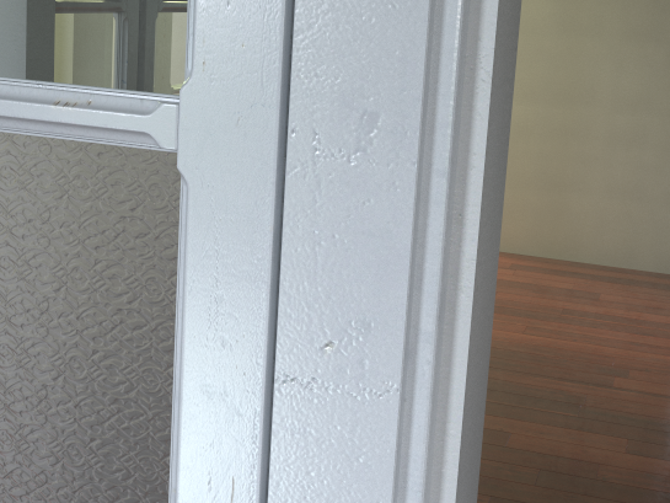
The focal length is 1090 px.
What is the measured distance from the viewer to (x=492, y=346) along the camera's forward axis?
17.6ft

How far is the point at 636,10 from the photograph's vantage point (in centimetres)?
668

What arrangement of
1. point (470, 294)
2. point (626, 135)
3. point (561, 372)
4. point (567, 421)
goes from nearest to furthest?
point (470, 294), point (567, 421), point (561, 372), point (626, 135)

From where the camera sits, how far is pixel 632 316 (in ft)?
19.7

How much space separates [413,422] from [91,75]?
0.35m

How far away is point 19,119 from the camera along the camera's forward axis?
83cm

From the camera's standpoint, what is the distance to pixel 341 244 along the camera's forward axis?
752 mm

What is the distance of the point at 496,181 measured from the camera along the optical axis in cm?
79

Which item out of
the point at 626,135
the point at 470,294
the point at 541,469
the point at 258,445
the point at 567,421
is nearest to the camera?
the point at 470,294

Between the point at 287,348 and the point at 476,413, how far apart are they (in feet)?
0.54

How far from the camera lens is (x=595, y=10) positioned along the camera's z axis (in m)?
6.76

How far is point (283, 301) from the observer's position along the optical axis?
78cm

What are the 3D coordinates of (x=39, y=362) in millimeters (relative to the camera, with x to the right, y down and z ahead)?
(-233, 87, 885)

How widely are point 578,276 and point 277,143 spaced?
20.4ft

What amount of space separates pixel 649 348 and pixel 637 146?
1844 mm

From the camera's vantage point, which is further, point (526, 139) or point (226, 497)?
point (526, 139)

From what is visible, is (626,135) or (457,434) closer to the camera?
(457,434)

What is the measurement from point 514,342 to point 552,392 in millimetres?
674

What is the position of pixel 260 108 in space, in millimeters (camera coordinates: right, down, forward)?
(-52, -100, 762)

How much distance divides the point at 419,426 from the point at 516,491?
321 cm

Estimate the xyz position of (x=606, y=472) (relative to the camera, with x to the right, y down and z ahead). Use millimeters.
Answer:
(1003, 814, 4032)

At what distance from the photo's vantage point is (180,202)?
2.67ft

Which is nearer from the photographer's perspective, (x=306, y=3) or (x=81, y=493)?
(x=306, y=3)
